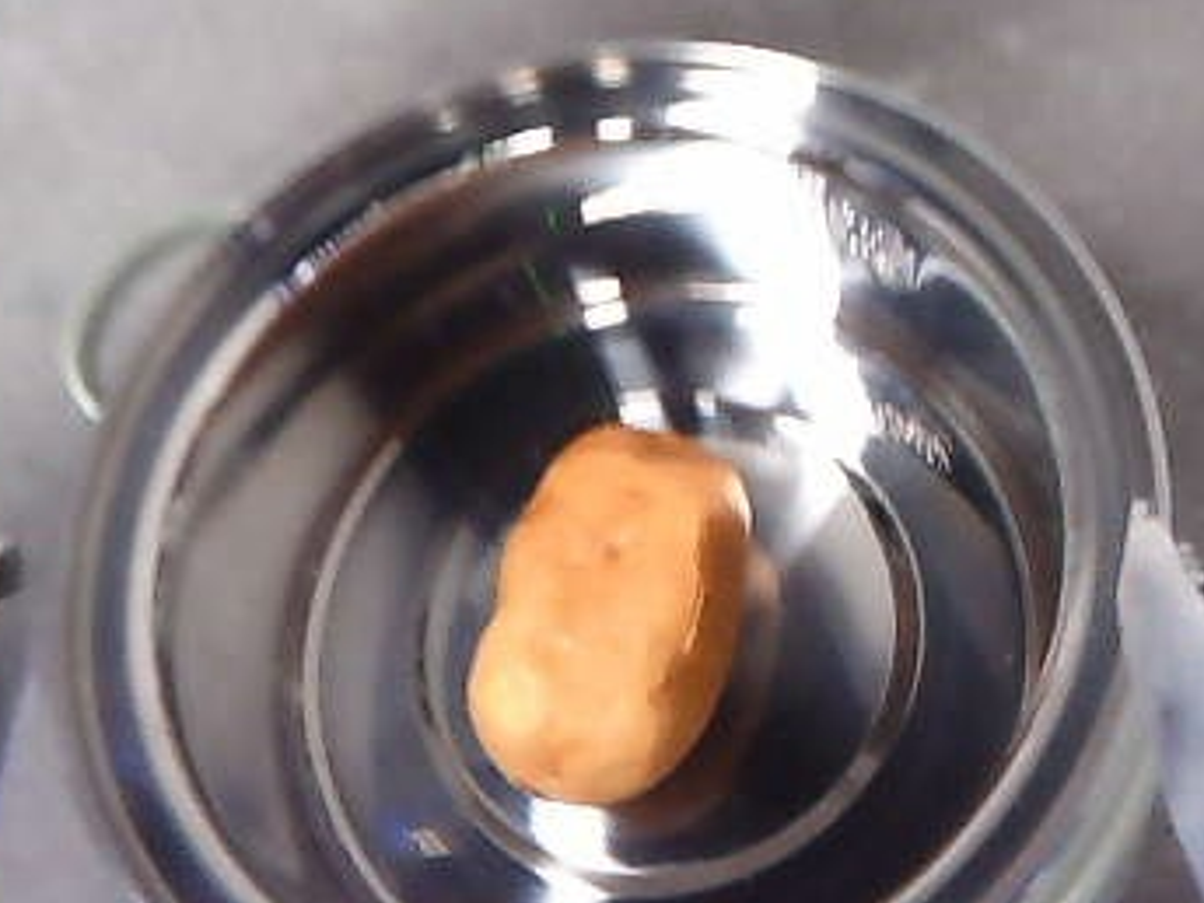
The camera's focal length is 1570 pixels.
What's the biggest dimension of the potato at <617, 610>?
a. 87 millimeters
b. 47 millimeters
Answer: a
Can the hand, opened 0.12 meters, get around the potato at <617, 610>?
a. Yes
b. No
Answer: a
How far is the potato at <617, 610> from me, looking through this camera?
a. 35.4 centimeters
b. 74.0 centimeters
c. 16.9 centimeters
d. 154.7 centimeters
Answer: a
